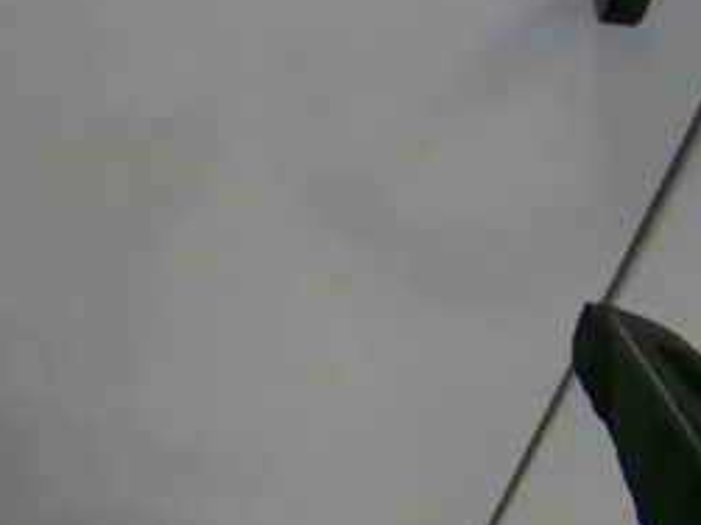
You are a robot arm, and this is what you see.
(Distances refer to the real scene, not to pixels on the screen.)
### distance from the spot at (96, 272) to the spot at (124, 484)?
Approx. 6.4 inches.

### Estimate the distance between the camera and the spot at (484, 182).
Approx. 13.5 inches.

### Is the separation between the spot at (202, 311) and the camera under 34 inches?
Yes.

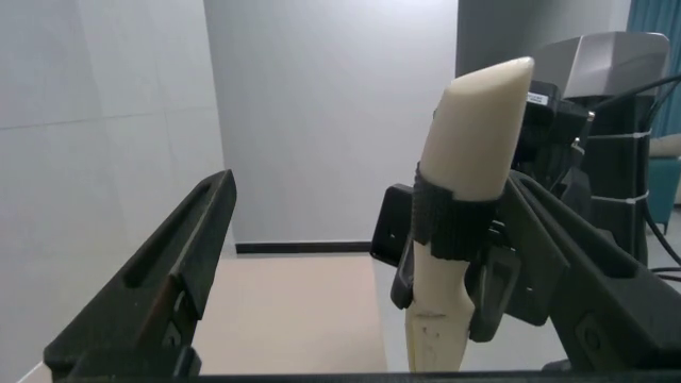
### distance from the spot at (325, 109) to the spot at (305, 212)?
Approx. 18.9 inches.

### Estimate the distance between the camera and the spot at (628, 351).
Approx. 2.6 inches.

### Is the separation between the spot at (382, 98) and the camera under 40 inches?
No.

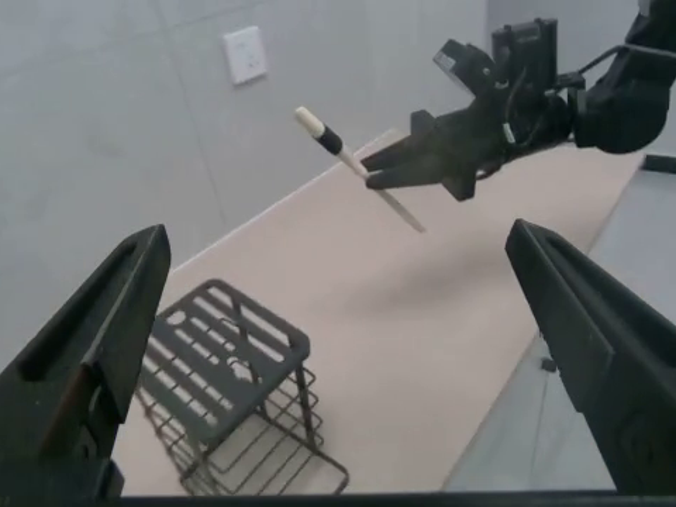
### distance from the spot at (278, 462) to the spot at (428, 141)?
Approx. 14.7 inches.

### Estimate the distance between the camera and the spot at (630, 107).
Approx. 18.3 inches.

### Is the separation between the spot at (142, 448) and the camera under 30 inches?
Yes.

